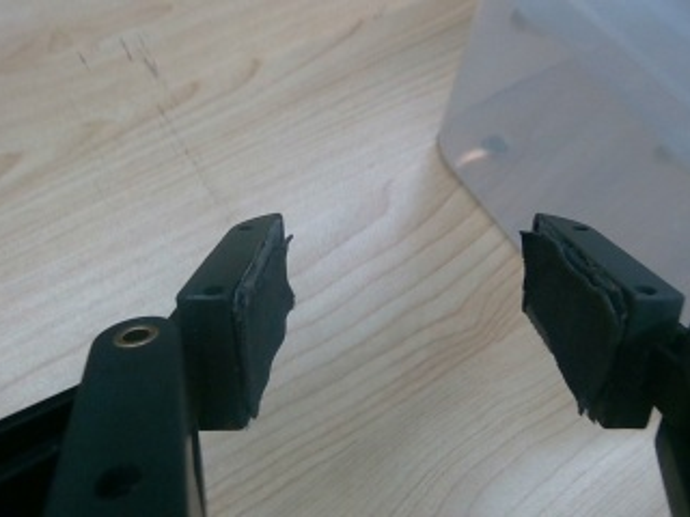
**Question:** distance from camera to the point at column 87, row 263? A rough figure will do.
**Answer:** 19cm

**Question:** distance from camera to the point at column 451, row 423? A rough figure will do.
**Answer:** 17cm

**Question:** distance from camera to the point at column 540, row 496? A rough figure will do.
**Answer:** 16cm

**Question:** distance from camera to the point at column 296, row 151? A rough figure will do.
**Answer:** 22cm

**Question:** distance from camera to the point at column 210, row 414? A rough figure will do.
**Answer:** 8cm

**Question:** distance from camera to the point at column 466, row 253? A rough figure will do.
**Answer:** 20cm

